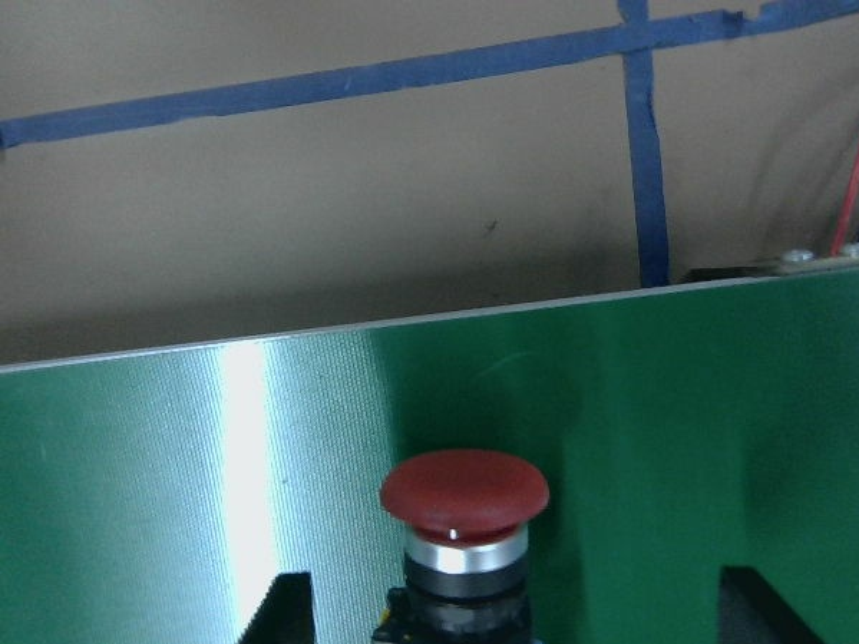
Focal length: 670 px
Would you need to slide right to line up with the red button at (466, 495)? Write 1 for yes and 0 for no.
0

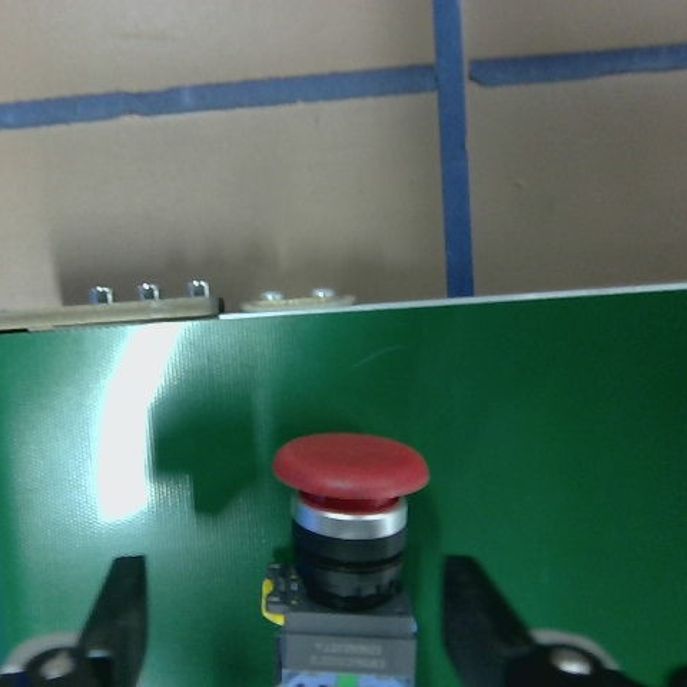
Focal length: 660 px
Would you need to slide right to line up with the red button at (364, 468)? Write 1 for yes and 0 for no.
1

